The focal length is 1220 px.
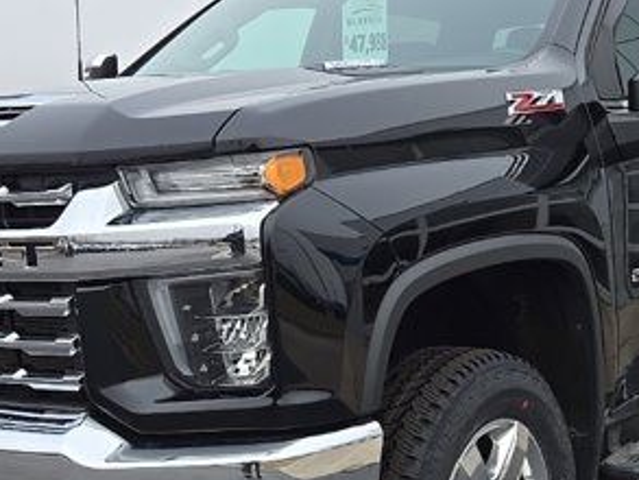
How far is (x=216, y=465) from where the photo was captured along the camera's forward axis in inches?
88.9

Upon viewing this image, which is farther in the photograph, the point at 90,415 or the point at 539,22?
the point at 539,22

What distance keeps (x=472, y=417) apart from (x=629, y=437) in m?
1.96

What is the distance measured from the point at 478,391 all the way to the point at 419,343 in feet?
1.11

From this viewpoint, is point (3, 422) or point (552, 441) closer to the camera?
point (3, 422)

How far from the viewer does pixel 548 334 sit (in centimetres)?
321

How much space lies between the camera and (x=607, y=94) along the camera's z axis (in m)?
3.37

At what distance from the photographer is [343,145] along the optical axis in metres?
2.51

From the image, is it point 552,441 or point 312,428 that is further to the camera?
point 552,441

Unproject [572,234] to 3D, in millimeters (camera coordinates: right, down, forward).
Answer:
(633, -13, 3054)

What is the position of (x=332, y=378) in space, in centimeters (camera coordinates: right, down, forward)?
(3, 27, 237)

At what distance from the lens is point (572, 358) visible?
126 inches

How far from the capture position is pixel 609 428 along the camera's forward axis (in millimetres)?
3458

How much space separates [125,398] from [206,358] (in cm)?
18

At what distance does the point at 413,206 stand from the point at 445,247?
134mm

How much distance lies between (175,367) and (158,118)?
49cm

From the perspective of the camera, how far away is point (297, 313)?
92.0 inches

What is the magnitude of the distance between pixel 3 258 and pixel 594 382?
1.59m

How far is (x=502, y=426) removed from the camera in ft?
9.46

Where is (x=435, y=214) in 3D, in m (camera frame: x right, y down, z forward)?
(0.25, -0.05, 2.64)

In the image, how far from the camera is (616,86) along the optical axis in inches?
136
